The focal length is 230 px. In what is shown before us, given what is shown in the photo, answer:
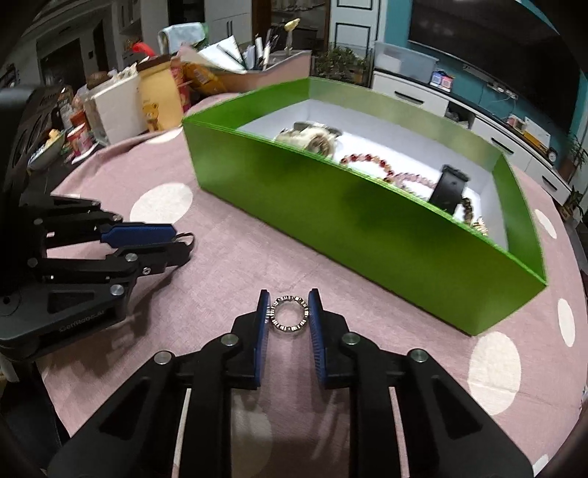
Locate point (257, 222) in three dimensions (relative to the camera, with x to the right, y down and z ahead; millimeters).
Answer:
(-27, -13, 179)

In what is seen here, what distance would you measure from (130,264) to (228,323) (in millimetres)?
67

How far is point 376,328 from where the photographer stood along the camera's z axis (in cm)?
12.5

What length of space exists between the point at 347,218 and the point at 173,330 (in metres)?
0.126

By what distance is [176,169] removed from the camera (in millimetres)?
233

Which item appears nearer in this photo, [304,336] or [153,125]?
[304,336]

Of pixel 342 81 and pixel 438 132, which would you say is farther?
pixel 342 81

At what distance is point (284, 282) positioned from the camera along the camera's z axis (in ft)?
0.478

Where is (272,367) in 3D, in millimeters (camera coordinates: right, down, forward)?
(-11, 71, 111)

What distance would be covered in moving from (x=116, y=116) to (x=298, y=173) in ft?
1.272

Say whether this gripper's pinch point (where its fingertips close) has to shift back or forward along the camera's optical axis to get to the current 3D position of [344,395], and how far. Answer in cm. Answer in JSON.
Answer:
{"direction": "back", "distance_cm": 2.9}

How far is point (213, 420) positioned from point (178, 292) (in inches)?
4.51

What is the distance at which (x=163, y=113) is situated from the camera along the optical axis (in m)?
0.287

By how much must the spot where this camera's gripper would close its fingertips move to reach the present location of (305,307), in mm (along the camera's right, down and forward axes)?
(7, 4, 0)

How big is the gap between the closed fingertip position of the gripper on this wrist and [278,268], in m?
0.030

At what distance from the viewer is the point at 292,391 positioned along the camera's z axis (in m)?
0.103

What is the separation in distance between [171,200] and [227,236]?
3.21 inches

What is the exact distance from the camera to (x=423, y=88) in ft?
3.771

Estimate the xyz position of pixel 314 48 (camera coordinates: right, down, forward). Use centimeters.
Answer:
(38.5, -308.5, 270.0)

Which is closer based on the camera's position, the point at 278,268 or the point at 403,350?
the point at 403,350

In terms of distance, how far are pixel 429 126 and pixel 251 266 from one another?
252mm

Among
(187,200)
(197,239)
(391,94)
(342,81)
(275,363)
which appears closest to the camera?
(275,363)

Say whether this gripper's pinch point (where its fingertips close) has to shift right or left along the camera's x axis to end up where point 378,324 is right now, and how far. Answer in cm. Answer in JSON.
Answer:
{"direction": "right", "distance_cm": 5.3}

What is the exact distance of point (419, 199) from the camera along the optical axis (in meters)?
0.088

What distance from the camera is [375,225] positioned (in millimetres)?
112

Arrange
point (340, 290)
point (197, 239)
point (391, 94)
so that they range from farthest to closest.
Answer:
point (391, 94) → point (197, 239) → point (340, 290)

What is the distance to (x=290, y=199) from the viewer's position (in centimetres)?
13.9
